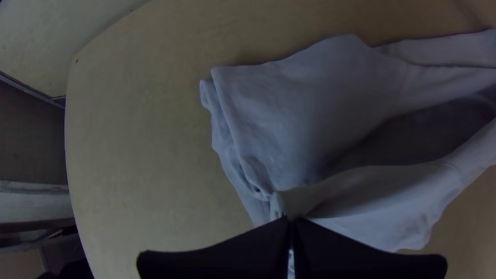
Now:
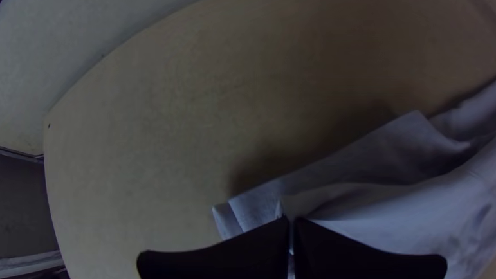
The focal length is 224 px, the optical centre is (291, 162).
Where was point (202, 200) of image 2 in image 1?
[194, 89]
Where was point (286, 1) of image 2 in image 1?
out of view
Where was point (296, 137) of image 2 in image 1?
[264, 51]
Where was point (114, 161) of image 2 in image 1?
[134, 73]
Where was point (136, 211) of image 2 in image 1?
[143, 104]
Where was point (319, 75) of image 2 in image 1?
[286, 18]
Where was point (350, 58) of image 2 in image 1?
[311, 10]
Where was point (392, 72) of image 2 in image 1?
[343, 19]
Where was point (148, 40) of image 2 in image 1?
[169, 0]
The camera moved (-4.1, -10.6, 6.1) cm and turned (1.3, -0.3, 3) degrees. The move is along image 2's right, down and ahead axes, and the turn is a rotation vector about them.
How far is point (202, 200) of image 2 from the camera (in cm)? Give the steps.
Match in image 1: (194, 89)
Lens distortion: too large to triangulate
Depth by eye ~ 17.3 cm
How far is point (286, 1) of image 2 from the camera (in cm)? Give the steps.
Match in image 1: out of view, so can't triangulate
Depth by eye ~ 21.4 cm
